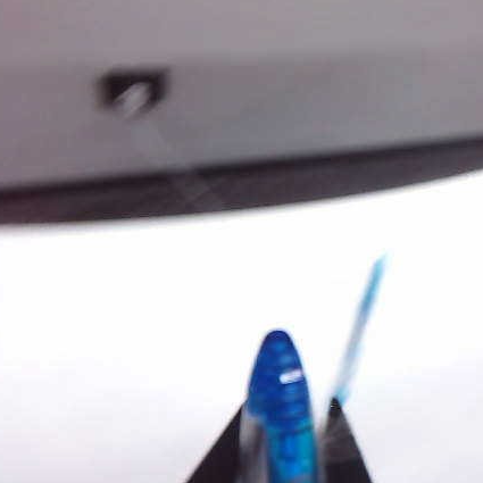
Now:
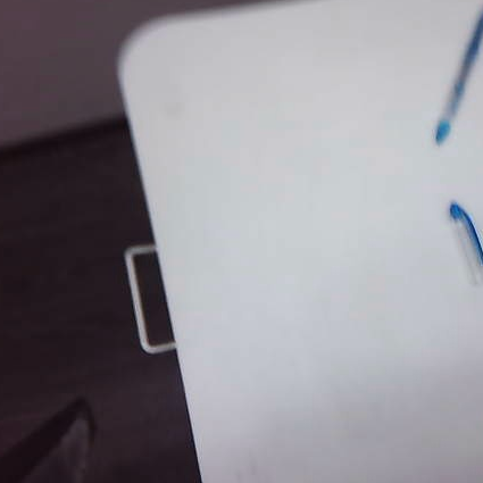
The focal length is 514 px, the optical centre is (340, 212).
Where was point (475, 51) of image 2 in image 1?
[369, 307]
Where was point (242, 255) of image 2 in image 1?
out of view
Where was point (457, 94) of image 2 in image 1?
[351, 361]
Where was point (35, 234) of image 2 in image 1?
out of view
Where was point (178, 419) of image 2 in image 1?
out of view
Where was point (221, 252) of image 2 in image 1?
out of view
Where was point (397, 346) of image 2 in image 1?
out of view
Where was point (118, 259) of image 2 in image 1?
out of view
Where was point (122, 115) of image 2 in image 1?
out of view
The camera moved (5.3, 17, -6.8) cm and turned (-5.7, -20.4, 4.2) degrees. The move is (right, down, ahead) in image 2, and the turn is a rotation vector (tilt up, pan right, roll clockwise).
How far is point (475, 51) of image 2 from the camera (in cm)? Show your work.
Match in image 1: (369, 307)
Lens distortion: small
Without the rotation = (369, 307) rotated by (5.7, 20.4, -4.2) degrees = (569, 251)
Shift in y = 251 - 51 = 200 px
Pixels from centre = 251 - 212 = 39 px
Depth = (focal length × move down - pixels from centre × move ahead) / shift = (514 × 17 - 39 × (-6.8)) / 200 = (8738 - (-265.2)) / 200 = 9003.2 / 200 = 45.0 cm
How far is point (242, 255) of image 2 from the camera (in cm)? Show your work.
Match in image 1: out of view, so can't triangulate
Depth by eye ≈ 40.5 cm
